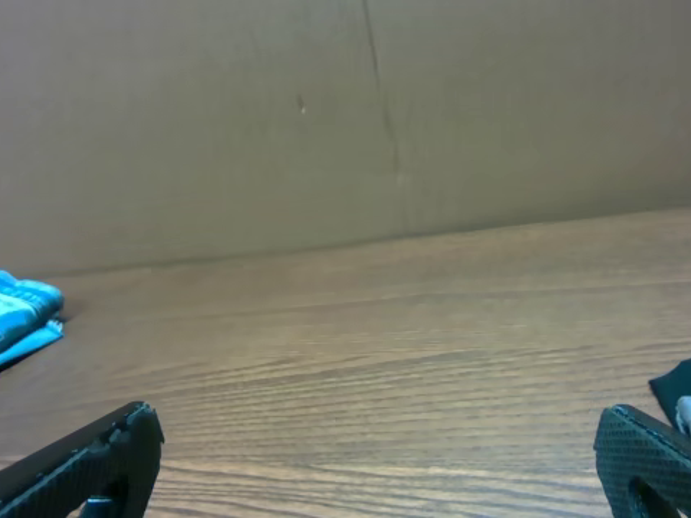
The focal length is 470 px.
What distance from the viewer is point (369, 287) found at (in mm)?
545

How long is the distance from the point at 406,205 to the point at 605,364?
1.105ft

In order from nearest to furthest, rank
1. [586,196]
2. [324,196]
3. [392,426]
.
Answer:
[392,426], [586,196], [324,196]

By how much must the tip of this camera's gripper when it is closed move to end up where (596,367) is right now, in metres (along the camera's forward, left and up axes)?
(0.247, -0.185, -0.048)

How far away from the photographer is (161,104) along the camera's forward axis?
62.1cm

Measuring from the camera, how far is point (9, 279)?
67.2cm

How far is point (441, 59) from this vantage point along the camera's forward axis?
0.51 meters

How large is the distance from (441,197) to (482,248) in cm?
8.9

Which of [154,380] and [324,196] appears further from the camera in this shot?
[324,196]

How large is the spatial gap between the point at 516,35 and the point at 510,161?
14.3 centimetres

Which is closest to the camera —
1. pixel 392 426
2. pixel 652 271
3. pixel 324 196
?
pixel 392 426

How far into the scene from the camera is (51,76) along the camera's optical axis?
2.096 ft

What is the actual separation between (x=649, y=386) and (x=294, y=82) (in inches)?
18.82

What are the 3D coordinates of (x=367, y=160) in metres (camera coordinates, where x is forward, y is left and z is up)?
(0.597, -0.030, 0.126)

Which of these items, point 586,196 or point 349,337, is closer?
point 349,337

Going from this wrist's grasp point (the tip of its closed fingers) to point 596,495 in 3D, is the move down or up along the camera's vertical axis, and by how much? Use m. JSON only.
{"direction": "down", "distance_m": 0.101}

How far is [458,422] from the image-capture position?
1.083ft

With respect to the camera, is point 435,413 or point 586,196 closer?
point 435,413

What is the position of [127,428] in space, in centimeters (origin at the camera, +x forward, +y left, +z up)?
(8.6, 3.9, -3.0)

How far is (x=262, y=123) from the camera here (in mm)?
601

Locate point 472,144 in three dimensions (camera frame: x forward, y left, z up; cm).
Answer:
(55.7, -15.5, 13.9)

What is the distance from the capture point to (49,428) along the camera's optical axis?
17.69 inches

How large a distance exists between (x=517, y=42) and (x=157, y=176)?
0.51 metres

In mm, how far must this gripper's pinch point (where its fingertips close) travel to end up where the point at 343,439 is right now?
269

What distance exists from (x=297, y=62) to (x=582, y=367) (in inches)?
17.43

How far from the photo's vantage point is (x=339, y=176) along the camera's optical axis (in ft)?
2.03

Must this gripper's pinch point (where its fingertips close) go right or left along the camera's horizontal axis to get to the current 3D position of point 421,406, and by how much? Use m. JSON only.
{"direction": "right", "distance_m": 0.052}
